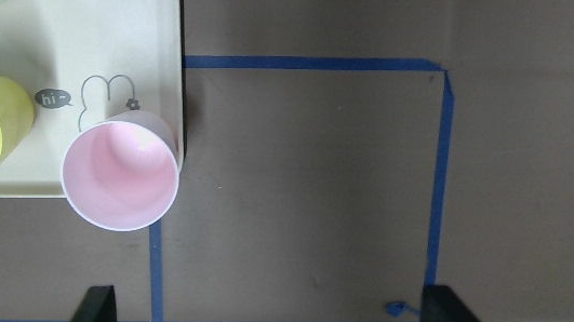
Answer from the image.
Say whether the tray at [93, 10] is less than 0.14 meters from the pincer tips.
No.

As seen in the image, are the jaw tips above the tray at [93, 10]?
No.

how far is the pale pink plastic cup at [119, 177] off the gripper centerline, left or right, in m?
left: 0.105

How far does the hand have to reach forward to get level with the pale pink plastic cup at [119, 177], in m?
0.237

